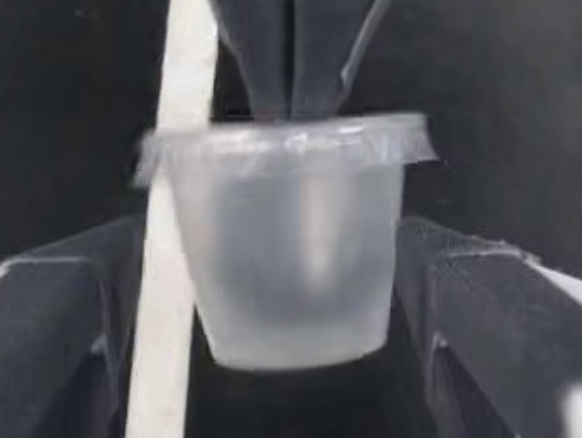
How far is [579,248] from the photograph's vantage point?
186 mm

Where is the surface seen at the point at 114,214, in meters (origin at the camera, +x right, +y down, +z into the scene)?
(-0.029, -0.001, 0.180)

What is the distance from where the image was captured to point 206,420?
17.3 cm

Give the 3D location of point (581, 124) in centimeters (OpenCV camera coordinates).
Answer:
(5.2, -1.7, 19.2)

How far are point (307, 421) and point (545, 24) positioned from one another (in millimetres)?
84

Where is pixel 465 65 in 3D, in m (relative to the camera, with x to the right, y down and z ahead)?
(0.031, -0.028, 0.193)

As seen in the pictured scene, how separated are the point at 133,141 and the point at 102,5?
0.085 ft

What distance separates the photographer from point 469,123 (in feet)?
0.62

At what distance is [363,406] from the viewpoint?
17.6cm

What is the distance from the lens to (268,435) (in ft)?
0.57

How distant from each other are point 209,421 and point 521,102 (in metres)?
0.08

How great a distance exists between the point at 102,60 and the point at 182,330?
1.93 inches

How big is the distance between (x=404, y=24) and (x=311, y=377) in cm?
6.6

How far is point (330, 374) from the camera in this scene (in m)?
0.18

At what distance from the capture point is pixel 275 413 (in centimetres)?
17.4

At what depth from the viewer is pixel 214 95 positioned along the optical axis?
0.19m

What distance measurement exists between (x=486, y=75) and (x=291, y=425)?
7.1cm

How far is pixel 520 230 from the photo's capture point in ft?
0.61
